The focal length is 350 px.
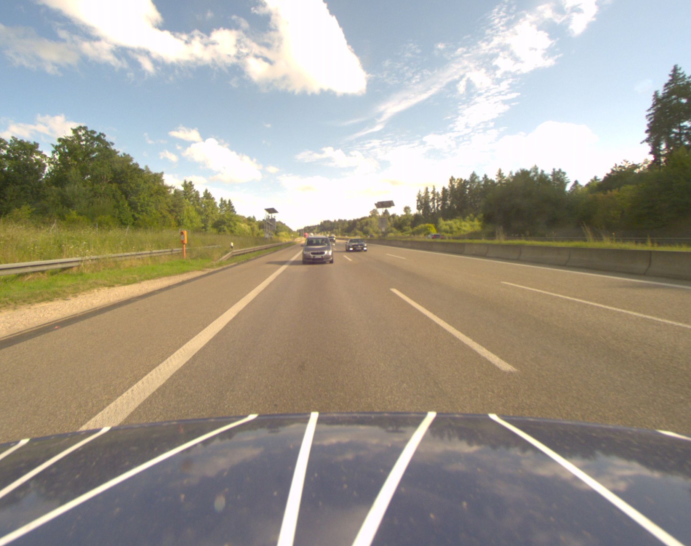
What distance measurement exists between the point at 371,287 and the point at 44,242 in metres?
14.9

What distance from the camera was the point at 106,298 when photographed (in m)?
9.50

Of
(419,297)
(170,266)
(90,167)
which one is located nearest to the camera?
(419,297)

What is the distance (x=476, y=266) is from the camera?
17071 millimetres

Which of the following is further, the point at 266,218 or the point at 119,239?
the point at 266,218

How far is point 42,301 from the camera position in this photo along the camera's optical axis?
8.41 metres

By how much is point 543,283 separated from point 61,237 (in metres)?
22.4

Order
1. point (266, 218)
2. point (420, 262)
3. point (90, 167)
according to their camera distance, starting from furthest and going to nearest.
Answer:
point (90, 167) → point (266, 218) → point (420, 262)

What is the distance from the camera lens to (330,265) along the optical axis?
19.5 m

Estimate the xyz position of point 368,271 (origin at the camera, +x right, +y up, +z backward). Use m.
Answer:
(0.94, 0.14, -16.05)

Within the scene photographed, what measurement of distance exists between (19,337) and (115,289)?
209 inches

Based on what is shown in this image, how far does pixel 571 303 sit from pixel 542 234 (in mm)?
52050

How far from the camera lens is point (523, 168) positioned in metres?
59.2

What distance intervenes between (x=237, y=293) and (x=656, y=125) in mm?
101780

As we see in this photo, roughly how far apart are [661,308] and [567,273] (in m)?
6.15

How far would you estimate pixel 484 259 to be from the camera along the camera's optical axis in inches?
822

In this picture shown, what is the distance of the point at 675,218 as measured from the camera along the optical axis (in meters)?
36.8

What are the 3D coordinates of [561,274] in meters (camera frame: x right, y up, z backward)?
(7.73, 0.01, -13.44)

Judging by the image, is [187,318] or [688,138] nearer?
[187,318]

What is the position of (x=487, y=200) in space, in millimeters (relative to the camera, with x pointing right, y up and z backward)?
(25710, 13620, -65322)

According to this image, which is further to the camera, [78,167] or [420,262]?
[78,167]

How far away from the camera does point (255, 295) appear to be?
10186 mm

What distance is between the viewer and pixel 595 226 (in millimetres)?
46105
